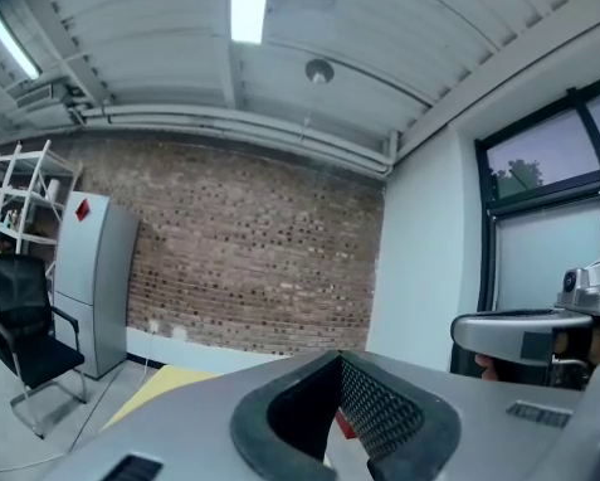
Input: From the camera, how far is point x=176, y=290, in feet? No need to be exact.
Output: The camera is 6 feet from point x=176, y=290.
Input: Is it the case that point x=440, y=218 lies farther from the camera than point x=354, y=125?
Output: No.
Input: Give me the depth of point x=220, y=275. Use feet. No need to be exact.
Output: I'd estimate 6 feet.
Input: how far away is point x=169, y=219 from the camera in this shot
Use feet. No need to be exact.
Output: Its depth is about 6 feet.
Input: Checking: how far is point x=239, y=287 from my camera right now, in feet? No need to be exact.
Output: 6 feet.
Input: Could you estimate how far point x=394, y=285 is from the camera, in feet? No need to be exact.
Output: It's roughly 5 feet from the lens.
